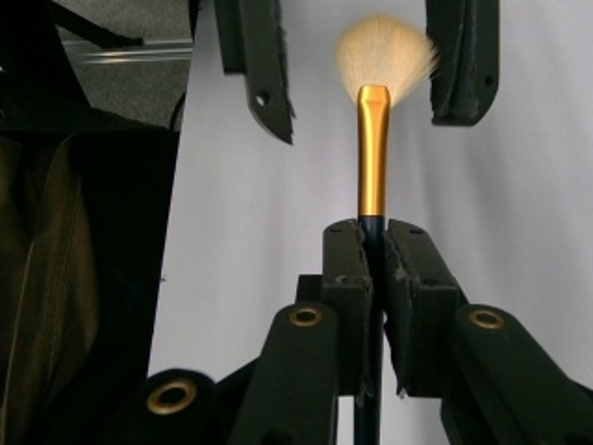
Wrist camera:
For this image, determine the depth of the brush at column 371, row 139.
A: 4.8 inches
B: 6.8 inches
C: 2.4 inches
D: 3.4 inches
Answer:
D
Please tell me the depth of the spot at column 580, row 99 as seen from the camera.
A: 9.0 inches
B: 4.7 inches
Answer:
A
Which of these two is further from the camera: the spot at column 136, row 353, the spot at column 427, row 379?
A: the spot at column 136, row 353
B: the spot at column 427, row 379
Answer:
A
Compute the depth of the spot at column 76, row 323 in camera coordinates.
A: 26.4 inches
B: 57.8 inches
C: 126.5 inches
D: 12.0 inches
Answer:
D
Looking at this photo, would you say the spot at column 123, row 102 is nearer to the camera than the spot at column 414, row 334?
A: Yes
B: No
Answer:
B
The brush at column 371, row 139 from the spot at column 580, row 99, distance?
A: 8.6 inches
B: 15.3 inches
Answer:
A
